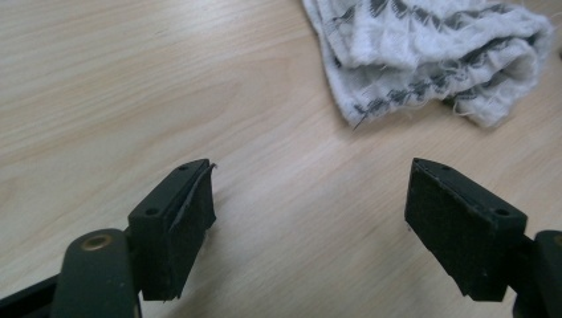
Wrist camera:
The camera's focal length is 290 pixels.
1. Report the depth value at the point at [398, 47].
4.9 inches
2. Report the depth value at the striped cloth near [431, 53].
4.8 inches
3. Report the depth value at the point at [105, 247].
2.4 inches
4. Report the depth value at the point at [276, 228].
4.4 inches
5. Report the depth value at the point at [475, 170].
5.2 inches
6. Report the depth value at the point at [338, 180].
4.8 inches
